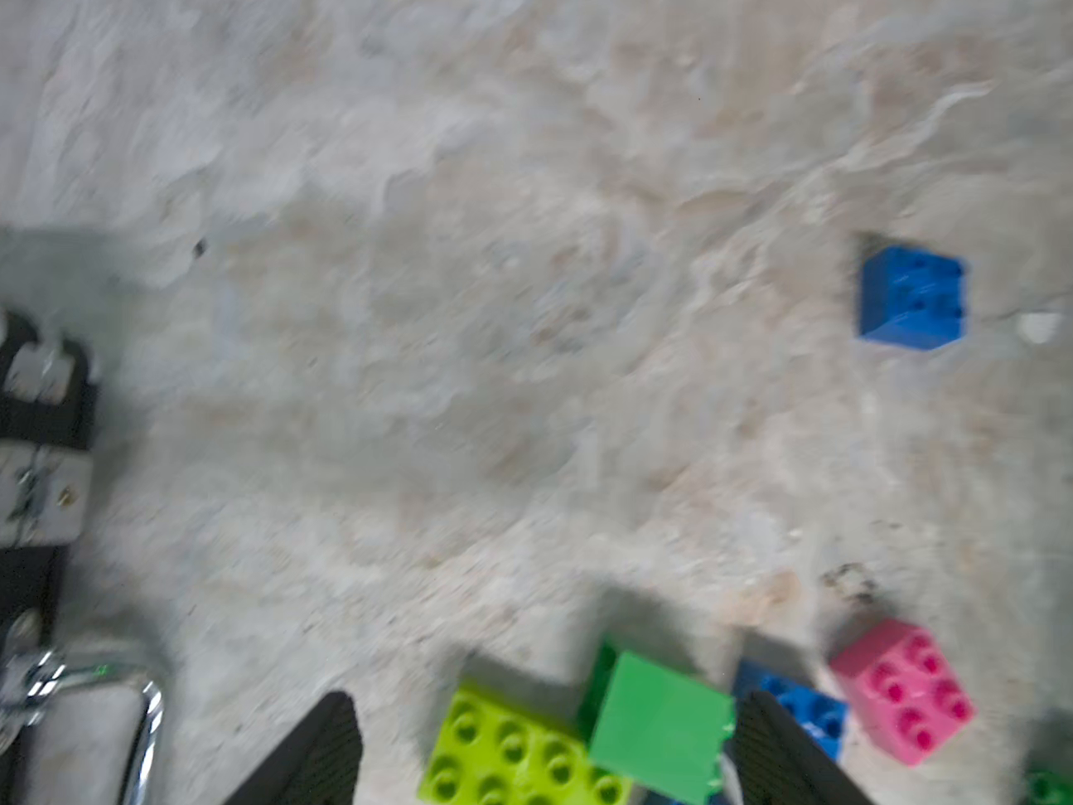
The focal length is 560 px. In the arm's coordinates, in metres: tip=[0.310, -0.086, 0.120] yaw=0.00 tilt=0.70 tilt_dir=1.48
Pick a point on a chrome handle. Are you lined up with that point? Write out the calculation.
Chrome handle: at (40, 671)
Spot straight below the gripper: (524, 608)
Offset right in the image ≈ -0.143 m
Offset up in the image ≈ -0.011 m
Image right, in the arm's axes = (cos(yaw), sin(yaw)) = (cos(0.00), sin(0.00)) = (1.000, 0.000)
Image up, in the arm's axes = (-sin(yaw), cos(yaw)) = (0.000, 1.000)
Move = offset right × image right + offset up × image up = -0.143 × (1.000, 0.000) + (-0.011) × (0.000, 1.000) = (-0.143, -0.011) m
New position = tip + move = (0.310, -0.086) + (-0.143, -0.011) = (0.167, -0.097) m
Length of the move = √((-0.143)² + (-0.011)²) = 0.143 m
Lined up (within 0.02 m)? 0.143 ≥ 0.02, so no
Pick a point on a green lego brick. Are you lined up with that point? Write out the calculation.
Green lego brick: at (509, 775)
Spot straight below the gripper: (524, 608)
Offset right in the image ≈ -0.004 m
Offset up in the image ≈ -0.046 m
Image right, in the arm's axes = (cos(yaw), sin(yaw)) = (cos(0.00), sin(0.00)) = (1.000, 0.000)
Image up, in the arm's axes = (-sin(yaw), cos(yaw)) = (0.000, 1.000)
Move = offset right × image right + offset up × image up = -0.004 × (1.000, 0.000) + (-0.046) × (0.000, 1.000) = (-0.004, -0.046) m
New position = tip + move = (0.310, -0.086) + (-0.004, -0.046) = (0.306, -0.132) m
Length of the move = √((-0.004)² + (-0.046)²) = 0.046 m
Lined up (within 0.02 m)? 0.046 ≥ 0.02, so no
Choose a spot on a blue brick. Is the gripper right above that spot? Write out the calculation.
Blue brick: at (913, 305)
Spot straight below the gripper: (524, 608)
Offset right in the image ≈ 0.152 m
Offset up in the image ≈ 0.107 m
Image right, in the arm's axes = (cos(yaw), sin(yaw)) = (cos(0.00), sin(0.00)) = (1.000, 0.000)
Image up, in the arm's axes = (-sin(yaw), cos(yaw)) = (0.000, 1.000)
Move = offset right × image right + offset up × image up = 0.152 × (1.000, 0.000) + 0.107 × (0.000, 1.000) = (0.152, 0.107) m
New position = tip + move = (0.310, -0.086) + (0.152, 0.107) = (0.462, 0.021) m
Length of the move = √(0.152² + 0.107²) = 0.186 m
Lined up (within 0.02 m)? 0.186 ≥ 0.02, so no
